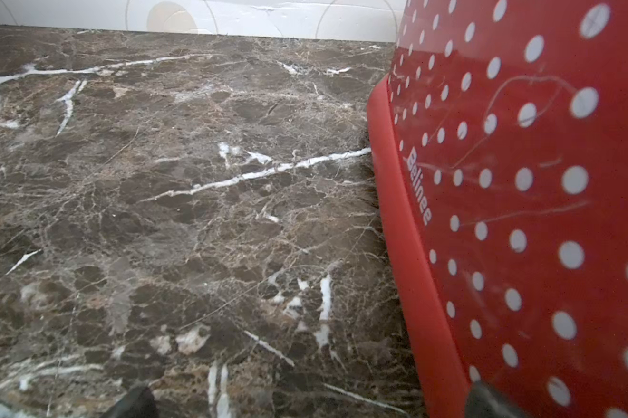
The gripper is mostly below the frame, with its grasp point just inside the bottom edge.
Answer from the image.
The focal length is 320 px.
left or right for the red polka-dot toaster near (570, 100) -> Right.
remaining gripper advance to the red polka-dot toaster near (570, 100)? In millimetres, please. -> Approximately 21 millimetres.
